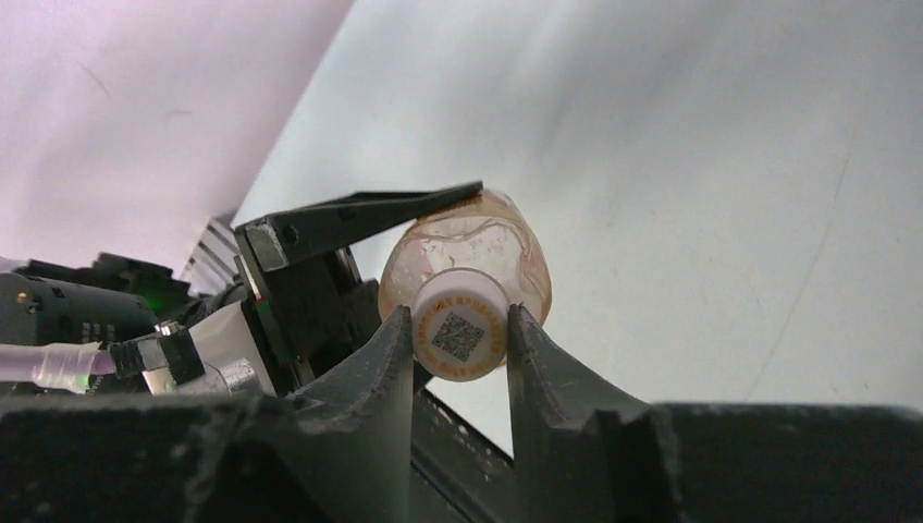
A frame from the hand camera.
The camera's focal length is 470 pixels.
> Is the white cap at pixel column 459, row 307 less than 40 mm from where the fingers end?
yes
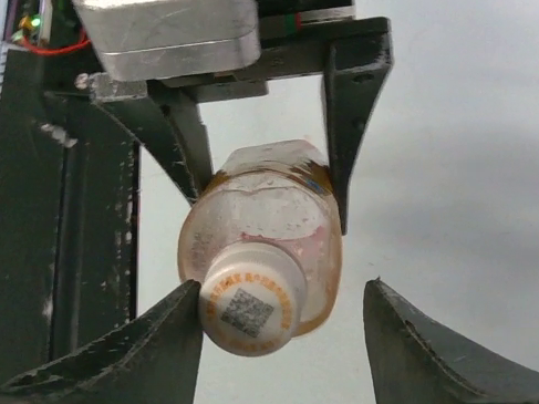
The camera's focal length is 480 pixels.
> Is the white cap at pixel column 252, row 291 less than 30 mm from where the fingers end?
yes
